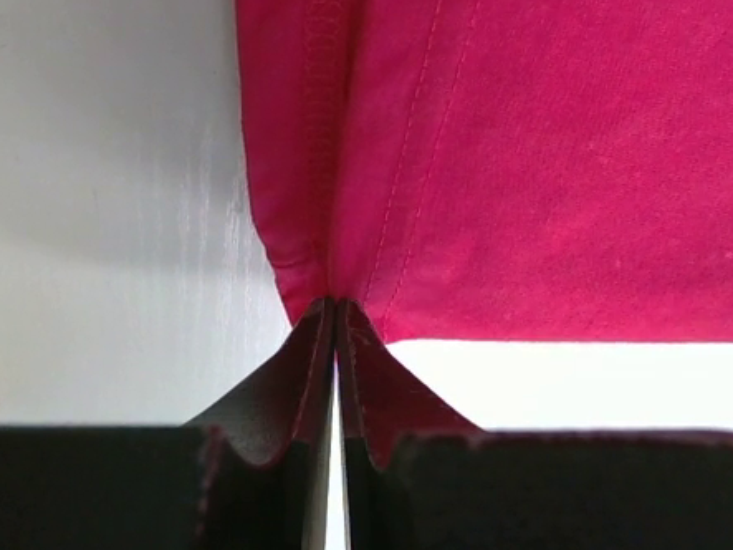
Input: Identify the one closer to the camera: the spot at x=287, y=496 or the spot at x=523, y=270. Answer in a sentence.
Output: The spot at x=287, y=496 is nearer the lens.
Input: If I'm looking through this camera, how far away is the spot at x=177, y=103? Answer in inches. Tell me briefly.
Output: Estimated at 5.2 inches.
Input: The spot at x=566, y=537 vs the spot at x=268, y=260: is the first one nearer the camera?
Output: yes
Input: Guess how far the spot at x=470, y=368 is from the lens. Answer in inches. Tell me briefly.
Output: Looks like 7.3 inches.
